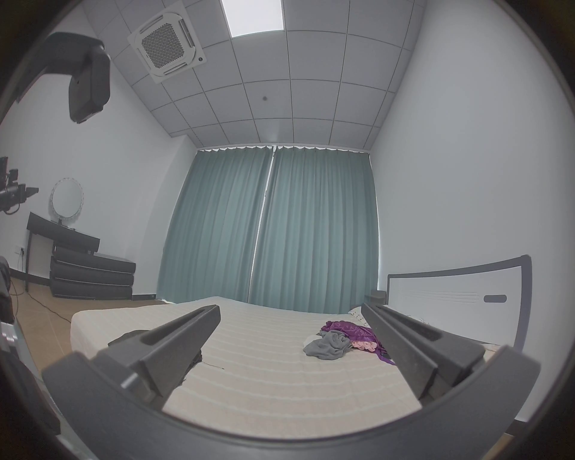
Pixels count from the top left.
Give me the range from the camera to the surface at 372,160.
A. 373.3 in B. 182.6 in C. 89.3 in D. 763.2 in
C
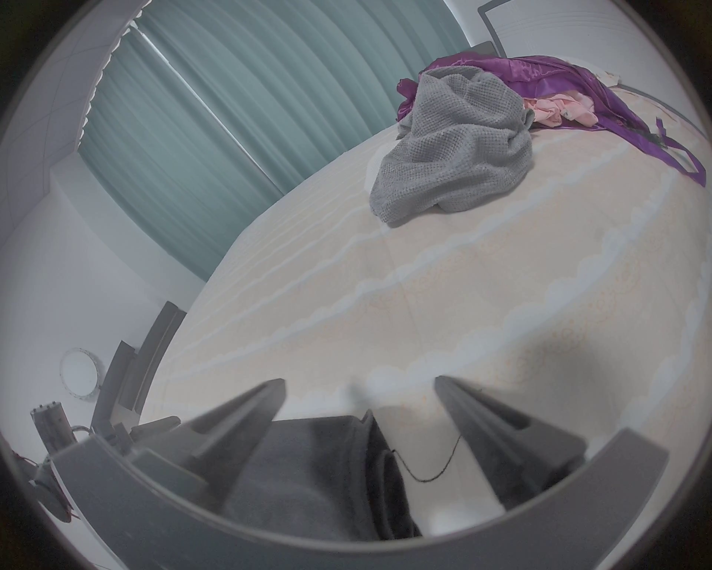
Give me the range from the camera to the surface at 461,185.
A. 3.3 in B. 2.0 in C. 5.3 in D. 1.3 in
C
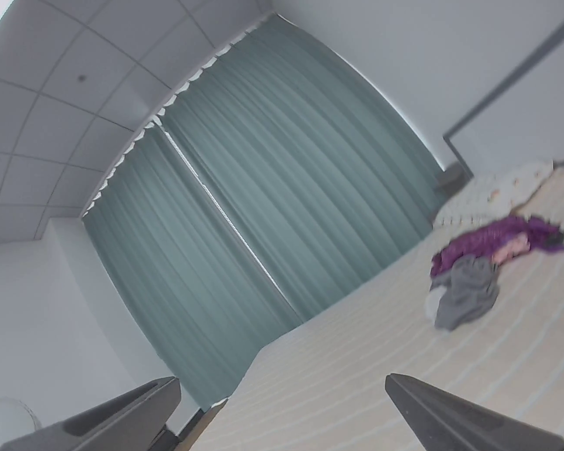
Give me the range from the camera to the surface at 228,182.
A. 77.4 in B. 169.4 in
A
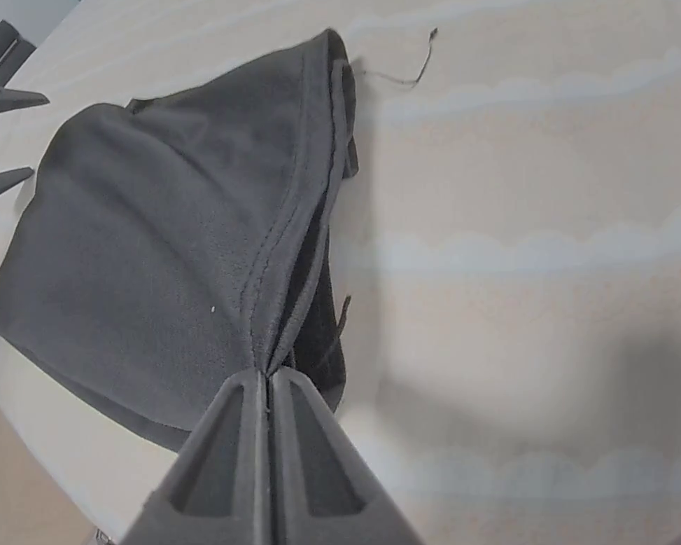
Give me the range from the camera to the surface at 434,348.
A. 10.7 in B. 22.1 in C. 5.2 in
C
